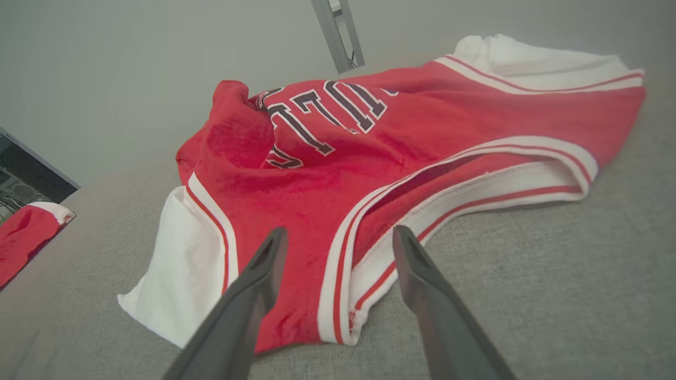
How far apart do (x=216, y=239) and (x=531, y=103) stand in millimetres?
234

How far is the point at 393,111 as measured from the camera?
0.636ft

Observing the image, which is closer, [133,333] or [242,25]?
[133,333]

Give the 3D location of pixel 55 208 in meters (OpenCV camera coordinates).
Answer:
(-0.465, -0.006, 0.410)

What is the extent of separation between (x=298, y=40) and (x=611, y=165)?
63.3 cm

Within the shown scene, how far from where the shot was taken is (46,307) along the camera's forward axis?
247mm

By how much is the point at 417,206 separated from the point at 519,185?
0.180ft

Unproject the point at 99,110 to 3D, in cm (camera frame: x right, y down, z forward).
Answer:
(-65.1, -28.0, 68.9)

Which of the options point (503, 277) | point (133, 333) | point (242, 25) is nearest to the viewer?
point (503, 277)

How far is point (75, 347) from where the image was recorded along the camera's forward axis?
196 mm

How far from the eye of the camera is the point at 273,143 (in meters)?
0.207

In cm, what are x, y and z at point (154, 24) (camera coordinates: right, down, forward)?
(-40.8, -41.9, 56.0)

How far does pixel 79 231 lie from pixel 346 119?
15.30 inches

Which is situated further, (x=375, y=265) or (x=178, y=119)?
(x=178, y=119)

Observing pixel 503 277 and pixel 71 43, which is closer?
pixel 503 277

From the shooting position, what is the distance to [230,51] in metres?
0.602

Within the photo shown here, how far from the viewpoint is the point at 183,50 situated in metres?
0.599

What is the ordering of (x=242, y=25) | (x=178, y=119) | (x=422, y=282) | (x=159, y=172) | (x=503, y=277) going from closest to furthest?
(x=422, y=282), (x=503, y=277), (x=159, y=172), (x=242, y=25), (x=178, y=119)

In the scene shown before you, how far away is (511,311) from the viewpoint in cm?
11.2

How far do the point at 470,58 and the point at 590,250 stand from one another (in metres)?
0.189

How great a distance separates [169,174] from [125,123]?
22.88 inches

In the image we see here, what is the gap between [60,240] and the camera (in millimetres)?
344

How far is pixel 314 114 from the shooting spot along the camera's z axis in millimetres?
193
